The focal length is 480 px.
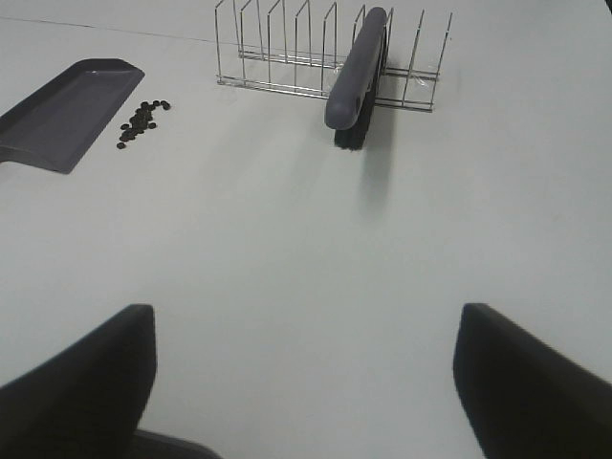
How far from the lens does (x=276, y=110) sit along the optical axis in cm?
62.8

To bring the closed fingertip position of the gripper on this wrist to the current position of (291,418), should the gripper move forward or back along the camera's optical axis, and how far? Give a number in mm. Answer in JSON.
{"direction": "forward", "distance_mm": 234}

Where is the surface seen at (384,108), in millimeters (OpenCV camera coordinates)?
(103, -138, 633)

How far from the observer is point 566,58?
718 mm

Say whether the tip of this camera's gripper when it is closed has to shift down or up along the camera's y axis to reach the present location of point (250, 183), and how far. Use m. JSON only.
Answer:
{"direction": "up", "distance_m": 0.064}

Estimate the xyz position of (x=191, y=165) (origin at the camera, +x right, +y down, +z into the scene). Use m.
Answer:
(-0.132, -0.054, 0.549)

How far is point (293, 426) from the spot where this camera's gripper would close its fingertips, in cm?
26.2

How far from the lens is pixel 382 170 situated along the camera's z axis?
21.43 inches

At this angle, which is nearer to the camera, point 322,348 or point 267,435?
point 267,435

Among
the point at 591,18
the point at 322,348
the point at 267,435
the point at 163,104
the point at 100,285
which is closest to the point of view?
the point at 267,435

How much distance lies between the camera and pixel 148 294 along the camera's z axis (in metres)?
0.427

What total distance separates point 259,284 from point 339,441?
0.149m

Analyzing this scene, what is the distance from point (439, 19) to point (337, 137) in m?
0.380

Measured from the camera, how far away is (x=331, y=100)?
0.407 m

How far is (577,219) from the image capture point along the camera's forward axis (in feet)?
1.613

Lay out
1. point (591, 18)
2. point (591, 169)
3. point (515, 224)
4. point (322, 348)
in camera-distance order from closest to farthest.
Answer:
1. point (322, 348)
2. point (515, 224)
3. point (591, 169)
4. point (591, 18)

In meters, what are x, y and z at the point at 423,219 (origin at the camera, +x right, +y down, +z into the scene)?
(0.120, 0.007, 0.492)

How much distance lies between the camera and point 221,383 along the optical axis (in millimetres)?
372

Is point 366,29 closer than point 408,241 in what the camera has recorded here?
No

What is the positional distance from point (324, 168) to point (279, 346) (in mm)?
225

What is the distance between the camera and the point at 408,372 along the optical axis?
37.9 centimetres

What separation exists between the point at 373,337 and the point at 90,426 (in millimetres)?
333

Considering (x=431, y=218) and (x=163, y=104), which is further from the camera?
(x=163, y=104)

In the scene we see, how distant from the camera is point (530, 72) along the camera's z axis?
27.29 inches

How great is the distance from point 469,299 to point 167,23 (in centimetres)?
65.2

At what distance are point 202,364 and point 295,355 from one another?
0.246ft

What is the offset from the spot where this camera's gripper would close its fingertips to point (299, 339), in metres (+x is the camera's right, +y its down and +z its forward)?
(-0.006, 0.075, 0.277)
